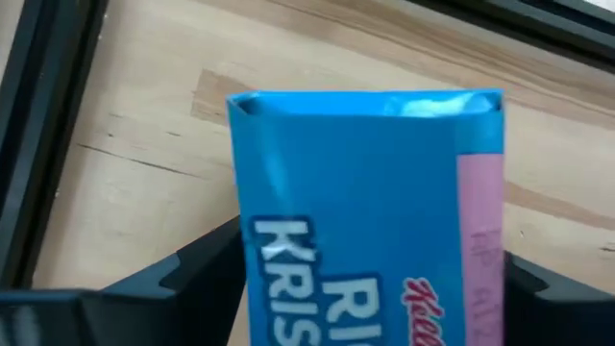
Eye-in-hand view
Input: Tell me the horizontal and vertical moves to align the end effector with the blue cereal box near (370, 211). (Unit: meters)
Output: Right: 0.002 m, up: 0.028 m
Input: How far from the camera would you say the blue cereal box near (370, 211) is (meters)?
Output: 0.060 m
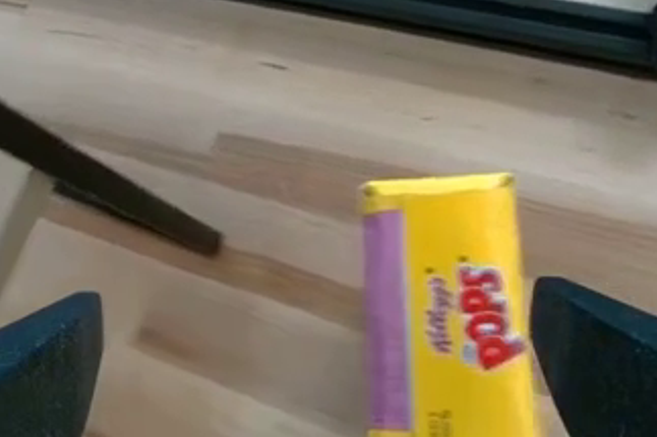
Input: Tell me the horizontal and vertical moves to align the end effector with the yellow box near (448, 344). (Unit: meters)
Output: Right: 0.038 m, down: 0.035 m
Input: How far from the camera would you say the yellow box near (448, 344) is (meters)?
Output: 0.161 m
